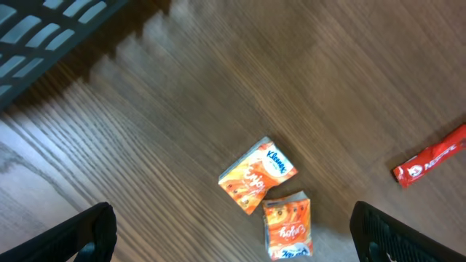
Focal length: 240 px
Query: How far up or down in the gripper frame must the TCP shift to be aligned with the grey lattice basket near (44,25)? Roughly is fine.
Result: up by 67 mm
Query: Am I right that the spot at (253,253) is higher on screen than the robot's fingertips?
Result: no
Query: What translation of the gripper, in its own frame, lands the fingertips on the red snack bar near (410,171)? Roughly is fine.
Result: right by 217 mm / down by 98 mm / forward by 166 mm
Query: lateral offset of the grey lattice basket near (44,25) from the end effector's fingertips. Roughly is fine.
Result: left by 132 mm
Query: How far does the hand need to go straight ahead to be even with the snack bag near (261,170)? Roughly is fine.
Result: 133 mm
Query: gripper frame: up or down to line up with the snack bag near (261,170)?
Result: down
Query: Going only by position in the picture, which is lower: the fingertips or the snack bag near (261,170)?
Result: the fingertips
